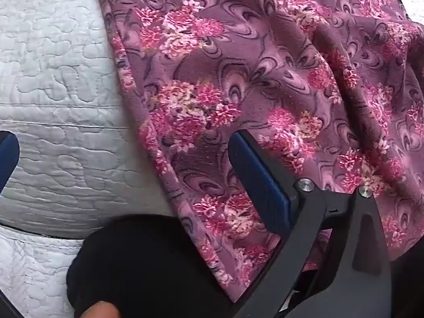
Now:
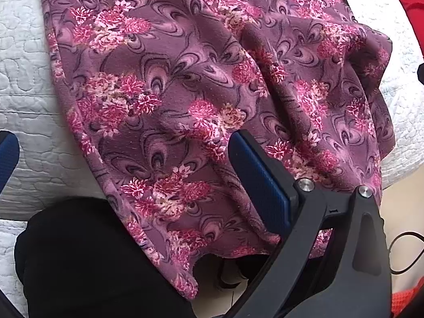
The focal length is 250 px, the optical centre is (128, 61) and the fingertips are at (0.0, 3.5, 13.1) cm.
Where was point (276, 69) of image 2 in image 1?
[349, 73]
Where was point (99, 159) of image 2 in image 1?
[174, 178]
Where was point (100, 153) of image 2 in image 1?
[175, 171]
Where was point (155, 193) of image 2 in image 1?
[226, 210]
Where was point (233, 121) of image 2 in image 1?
[310, 130]
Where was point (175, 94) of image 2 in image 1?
[254, 103]
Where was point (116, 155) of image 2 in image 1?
[190, 172]
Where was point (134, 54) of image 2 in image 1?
[210, 59]
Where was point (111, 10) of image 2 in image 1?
[180, 10]
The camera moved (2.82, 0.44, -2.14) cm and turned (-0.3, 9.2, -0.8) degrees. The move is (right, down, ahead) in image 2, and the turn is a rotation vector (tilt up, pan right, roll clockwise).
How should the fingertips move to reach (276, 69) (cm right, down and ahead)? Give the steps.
In image 1: (349, 73)
Lens distortion: too large to triangulate
Depth by eye ≈ 20.2 cm
Right of the camera ≈ 13.7 cm
Down from the camera ≈ 0.7 cm
From the fingertips = (right, down, depth) − fingertips = (13.7, 0.7, 20.2) − (0.0, 3.5, 13.1) = (13.7, -2.8, 7.1) cm
Between the fingers? no
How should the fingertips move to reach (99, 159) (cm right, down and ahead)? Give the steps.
In image 1: (174, 178)
Lens distortion: too large to triangulate
Depth by eye ≈ 18.5 cm
Right of the camera ≈ -2.3 cm
Down from the camera ≈ 7.7 cm
From the fingertips = (right, down, depth) − fingertips = (-2.3, 7.7, 18.5) − (0.0, 3.5, 13.1) = (-2.3, 4.2, 5.4) cm
Between the fingers? no
